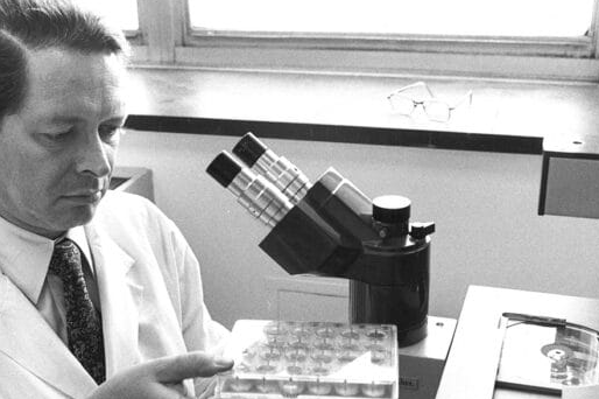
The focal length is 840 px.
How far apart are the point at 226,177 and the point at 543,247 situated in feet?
4.43

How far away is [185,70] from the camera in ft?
9.11

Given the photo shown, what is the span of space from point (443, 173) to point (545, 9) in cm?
64

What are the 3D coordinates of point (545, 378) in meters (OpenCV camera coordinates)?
(0.28, 0.21, 0.98)

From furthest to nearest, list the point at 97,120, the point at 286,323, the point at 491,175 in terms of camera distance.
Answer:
1. the point at 491,175
2. the point at 97,120
3. the point at 286,323

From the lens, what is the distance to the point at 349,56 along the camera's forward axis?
2.63 metres

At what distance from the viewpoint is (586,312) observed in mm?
1108

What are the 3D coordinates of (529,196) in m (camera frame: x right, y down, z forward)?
(0.57, -0.01, 2.12)

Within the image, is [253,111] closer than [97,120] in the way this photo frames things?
No

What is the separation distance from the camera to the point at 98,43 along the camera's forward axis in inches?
49.6

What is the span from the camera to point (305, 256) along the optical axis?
39.8 inches

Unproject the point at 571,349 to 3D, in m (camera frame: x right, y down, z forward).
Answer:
(0.34, 0.19, 1.06)

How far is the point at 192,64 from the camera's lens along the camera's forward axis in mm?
2776

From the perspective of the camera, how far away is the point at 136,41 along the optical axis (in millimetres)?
2811

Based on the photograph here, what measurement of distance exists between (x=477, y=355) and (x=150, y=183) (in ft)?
5.09

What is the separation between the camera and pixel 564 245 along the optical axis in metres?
2.14

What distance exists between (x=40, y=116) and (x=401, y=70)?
156 cm

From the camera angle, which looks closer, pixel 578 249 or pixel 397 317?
pixel 397 317

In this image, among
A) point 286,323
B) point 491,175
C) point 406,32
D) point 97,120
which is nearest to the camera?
point 286,323

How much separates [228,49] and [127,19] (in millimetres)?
371

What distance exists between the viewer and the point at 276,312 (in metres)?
2.42

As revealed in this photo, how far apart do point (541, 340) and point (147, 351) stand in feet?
2.33

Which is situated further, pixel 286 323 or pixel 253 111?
pixel 253 111
